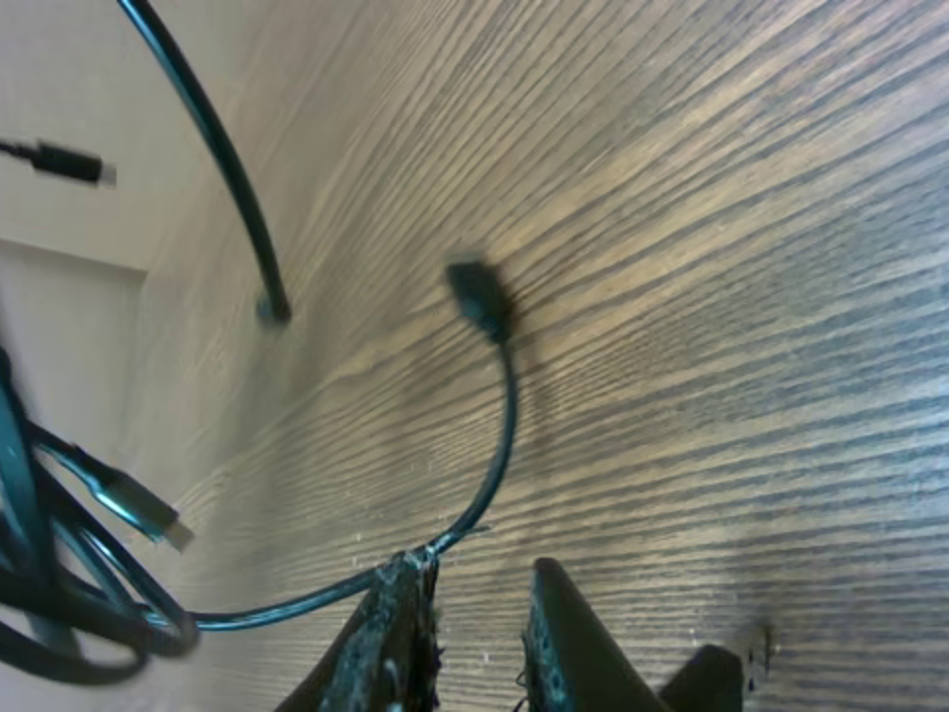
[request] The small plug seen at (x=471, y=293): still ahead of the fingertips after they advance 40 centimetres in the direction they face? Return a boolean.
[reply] False
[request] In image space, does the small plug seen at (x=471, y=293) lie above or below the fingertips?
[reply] Above
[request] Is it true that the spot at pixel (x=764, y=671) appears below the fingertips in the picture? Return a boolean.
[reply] True
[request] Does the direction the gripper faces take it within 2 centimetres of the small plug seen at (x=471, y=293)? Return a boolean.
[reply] True
